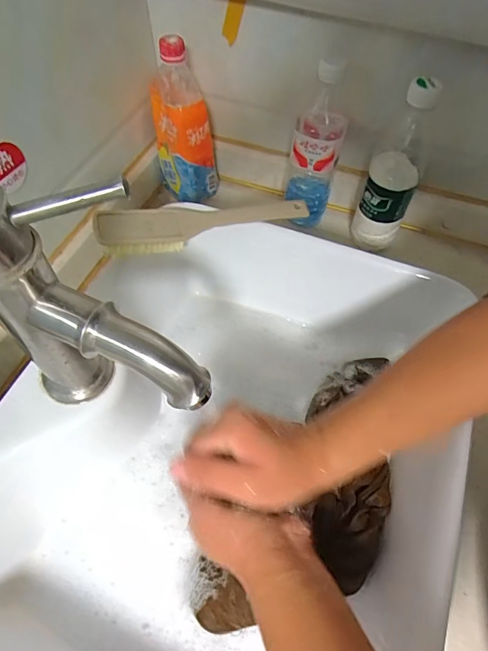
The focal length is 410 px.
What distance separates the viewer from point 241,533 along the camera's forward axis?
268 mm

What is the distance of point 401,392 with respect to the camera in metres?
0.284

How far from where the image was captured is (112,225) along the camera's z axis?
404mm

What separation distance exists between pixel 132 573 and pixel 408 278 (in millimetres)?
389

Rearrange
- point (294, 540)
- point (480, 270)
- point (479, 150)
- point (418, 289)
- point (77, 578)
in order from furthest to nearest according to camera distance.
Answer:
point (480, 270) → point (479, 150) → point (418, 289) → point (77, 578) → point (294, 540)

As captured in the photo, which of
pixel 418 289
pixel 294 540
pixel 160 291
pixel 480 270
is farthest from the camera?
pixel 480 270

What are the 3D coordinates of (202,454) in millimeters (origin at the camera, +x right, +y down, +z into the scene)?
(-28, 86, 271)

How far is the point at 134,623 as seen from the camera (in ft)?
1.118

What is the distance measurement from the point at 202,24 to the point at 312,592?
0.600 metres

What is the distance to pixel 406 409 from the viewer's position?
0.282 m

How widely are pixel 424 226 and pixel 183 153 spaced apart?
37.5cm

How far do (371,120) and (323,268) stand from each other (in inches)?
8.95

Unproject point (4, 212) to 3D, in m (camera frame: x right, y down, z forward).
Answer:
(-0.118, -0.056, 0.201)

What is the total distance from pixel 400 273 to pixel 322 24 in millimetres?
293

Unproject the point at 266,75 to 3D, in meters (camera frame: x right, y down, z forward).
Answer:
(0.029, -0.326, 0.531)

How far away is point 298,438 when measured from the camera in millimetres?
278

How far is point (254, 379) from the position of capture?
45.4 cm

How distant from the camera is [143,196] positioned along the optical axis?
2.043ft

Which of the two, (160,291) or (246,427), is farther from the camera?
(160,291)

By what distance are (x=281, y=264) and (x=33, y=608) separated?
0.402 meters

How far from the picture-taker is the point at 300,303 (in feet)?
1.580

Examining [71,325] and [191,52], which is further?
[191,52]

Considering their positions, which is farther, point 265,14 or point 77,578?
point 265,14
